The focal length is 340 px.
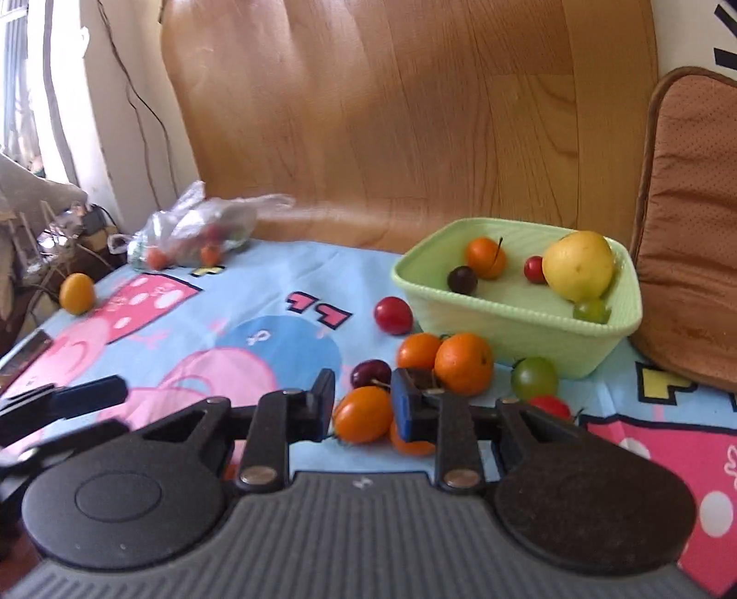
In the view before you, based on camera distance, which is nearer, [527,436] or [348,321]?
[527,436]

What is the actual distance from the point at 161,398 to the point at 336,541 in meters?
0.248

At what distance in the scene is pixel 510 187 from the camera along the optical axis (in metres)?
0.328

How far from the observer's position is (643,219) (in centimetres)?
24.4

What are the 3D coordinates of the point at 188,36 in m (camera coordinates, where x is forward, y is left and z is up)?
(0.419, 0.308, 0.463)

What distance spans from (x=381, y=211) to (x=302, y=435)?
374mm

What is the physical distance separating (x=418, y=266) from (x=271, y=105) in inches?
13.90

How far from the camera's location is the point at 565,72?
0.219 meters

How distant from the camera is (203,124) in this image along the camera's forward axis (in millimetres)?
538

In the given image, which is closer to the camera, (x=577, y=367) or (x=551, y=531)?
(x=551, y=531)

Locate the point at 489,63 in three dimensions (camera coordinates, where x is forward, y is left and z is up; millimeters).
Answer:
(253, -121, 220)

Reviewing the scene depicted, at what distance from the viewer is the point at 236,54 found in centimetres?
40.5

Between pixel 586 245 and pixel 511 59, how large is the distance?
0.183m

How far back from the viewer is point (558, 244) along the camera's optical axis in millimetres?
243

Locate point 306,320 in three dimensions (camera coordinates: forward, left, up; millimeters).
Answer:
(294, 48, -20)

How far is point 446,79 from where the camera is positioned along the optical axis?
287 mm

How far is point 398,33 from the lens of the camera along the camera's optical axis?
0.277m

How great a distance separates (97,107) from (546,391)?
0.891 meters

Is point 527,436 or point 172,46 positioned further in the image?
point 172,46

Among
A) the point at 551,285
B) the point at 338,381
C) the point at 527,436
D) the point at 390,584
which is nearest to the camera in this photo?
the point at 390,584

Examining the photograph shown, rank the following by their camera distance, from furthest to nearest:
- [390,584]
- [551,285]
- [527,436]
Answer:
[551,285] → [527,436] → [390,584]

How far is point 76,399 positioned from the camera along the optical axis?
0.143m

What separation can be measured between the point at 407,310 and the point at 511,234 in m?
0.147
